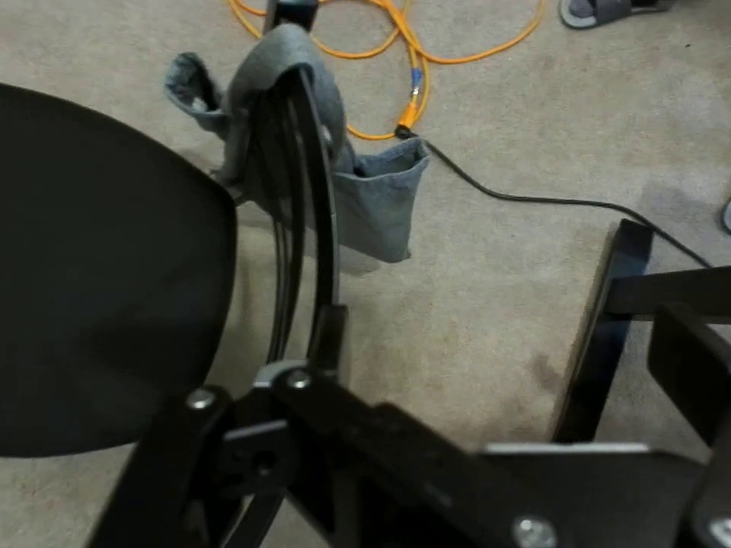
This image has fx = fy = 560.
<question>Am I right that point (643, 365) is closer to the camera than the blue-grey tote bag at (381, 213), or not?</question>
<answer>No</answer>
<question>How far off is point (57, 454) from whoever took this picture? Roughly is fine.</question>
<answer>71 centimeters.</answer>
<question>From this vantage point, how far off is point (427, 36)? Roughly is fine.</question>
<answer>It's roughly 124 centimeters from the lens.</answer>
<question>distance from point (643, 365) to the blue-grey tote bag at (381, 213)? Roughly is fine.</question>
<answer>Roughly 89 centimeters in a straight line.</answer>
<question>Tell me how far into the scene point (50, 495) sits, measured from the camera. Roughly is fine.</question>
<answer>About 114 centimeters.</answer>
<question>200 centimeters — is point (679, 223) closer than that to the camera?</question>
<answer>Yes</answer>
